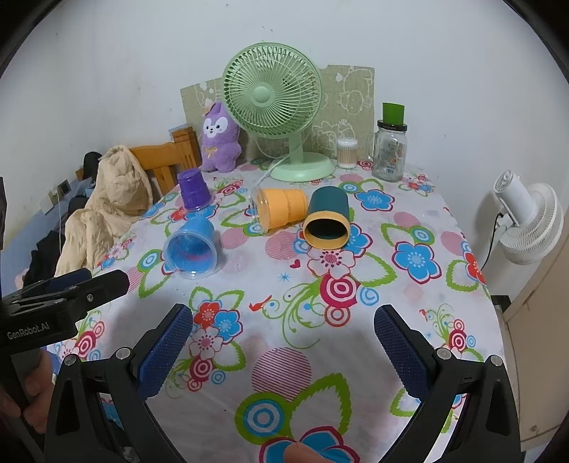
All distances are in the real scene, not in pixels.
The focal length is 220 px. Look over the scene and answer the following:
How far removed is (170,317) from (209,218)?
1.156 ft

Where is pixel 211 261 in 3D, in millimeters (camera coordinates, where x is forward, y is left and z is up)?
(312, 106, -26)

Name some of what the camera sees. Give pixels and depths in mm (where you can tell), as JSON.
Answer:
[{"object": "orange cup", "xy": [280, 208], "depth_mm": 329}, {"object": "cotton swab box", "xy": [347, 153], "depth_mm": 517}, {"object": "green desk fan", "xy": [273, 98], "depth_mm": 348}, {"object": "purple cup", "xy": [193, 190], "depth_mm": 424}, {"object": "glass jar", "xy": [389, 151]}, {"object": "blue cup", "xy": [192, 247], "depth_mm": 339}]

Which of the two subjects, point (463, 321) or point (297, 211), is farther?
point (297, 211)

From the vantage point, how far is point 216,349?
0.214 meters

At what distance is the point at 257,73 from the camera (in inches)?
12.72

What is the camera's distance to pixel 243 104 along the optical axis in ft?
1.239

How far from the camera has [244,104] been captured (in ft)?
1.231

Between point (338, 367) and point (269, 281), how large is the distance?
5.56 inches

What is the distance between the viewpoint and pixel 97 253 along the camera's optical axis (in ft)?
1.404

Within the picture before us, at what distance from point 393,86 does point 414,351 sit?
0.635 metres

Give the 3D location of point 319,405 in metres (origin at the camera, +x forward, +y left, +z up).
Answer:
(0.160, -0.034, -0.149)

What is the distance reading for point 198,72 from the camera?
0.495 m

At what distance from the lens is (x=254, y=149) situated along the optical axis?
647mm

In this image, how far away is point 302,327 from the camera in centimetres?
22.8

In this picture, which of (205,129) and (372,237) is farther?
(205,129)

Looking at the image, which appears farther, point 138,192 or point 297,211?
point 138,192

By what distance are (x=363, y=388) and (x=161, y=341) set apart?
0.607ft
